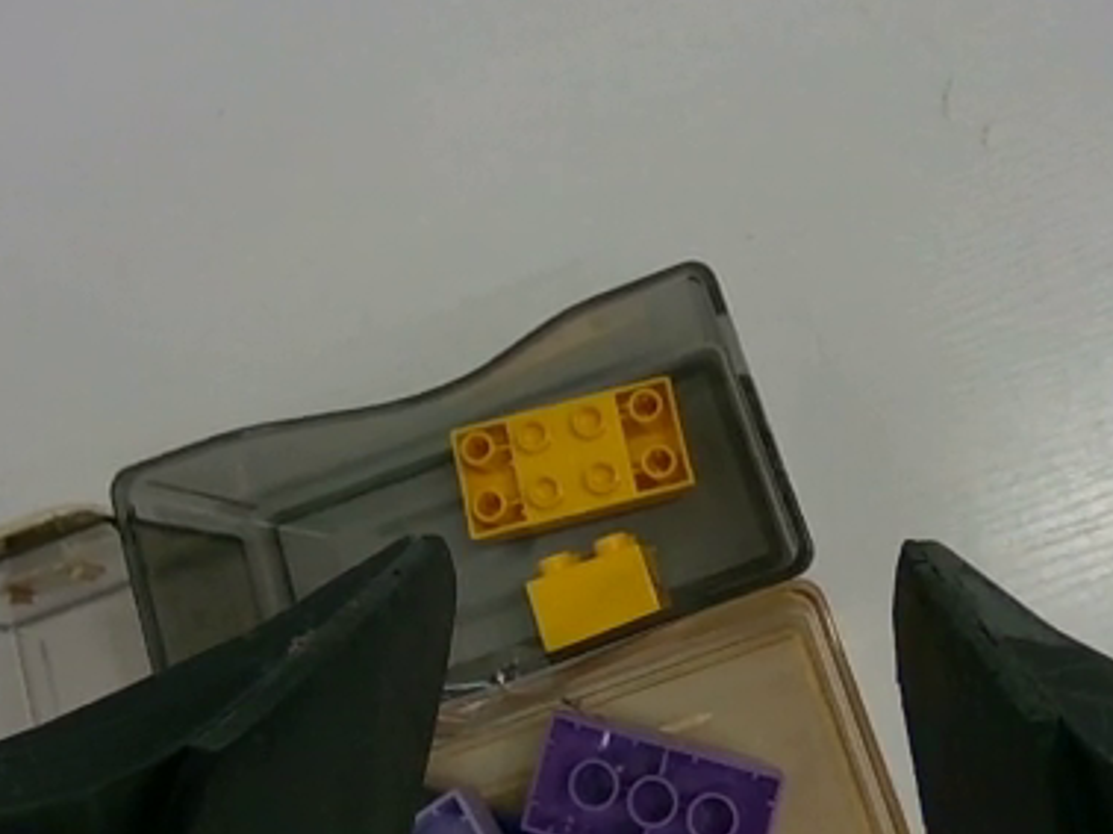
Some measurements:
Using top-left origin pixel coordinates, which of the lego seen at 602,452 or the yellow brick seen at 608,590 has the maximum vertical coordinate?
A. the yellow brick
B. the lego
A
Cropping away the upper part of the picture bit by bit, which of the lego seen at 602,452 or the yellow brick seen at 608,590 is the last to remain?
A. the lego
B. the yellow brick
B
